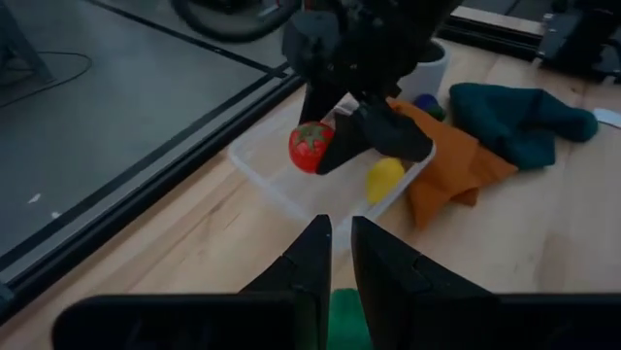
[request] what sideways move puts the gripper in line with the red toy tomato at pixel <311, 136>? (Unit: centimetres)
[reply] Left: 1.2 centimetres.
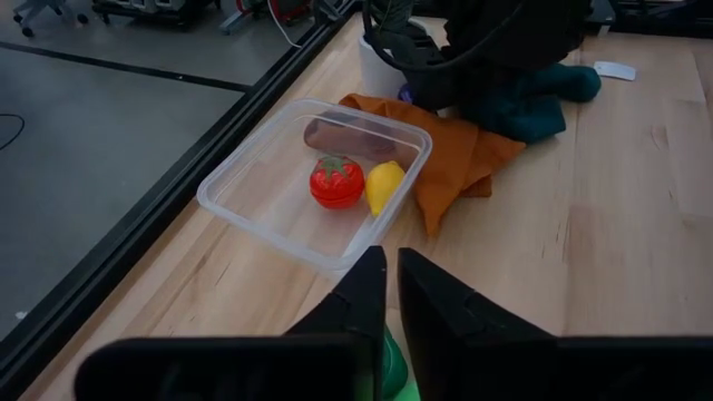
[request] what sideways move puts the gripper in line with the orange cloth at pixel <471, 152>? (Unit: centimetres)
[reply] Right: 9.8 centimetres.
